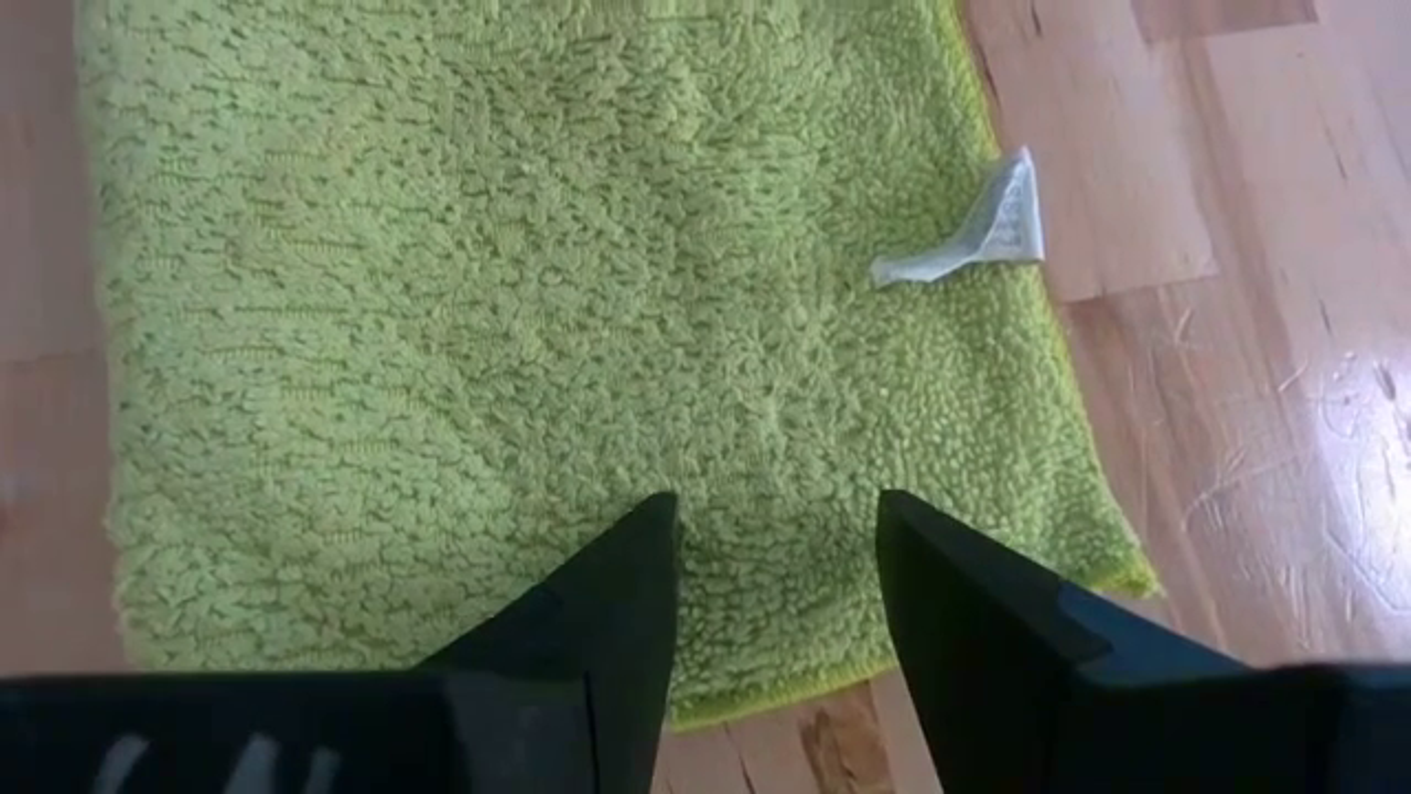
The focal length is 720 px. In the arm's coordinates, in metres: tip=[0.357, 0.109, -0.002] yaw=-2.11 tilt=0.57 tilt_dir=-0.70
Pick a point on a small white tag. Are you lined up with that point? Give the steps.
Small white tag: at (968, 228)
Spot straight below the gripper: (771, 523)
Error right in the picture ≈ 0.036 m
Error up in the picture ≈ 0.052 m
Picture right, in the arm's axes = (cos(yaw), sin(yaw)) = (cos(-2.11), sin(-2.11)) = (-0.513, -0.858)
Picture up, in the arm's axes = (-sin(yaw), cos(yaw)) = (0.858, -0.513)
Move = error right · picture right + error up · picture up = 0.036 · (-0.513, -0.858) + 0.052 · (0.858, -0.513) = (0.026, -0.058) m
Target = tip + move = (0.357, 0.109) + (0.026, -0.058) = (0.383, 0.051) m
Distance to move = √(0.026² + (-0.058)²) = 0.064 m
Lined up (within 0.02 m)? 0.064 ≥ 0.02, so no
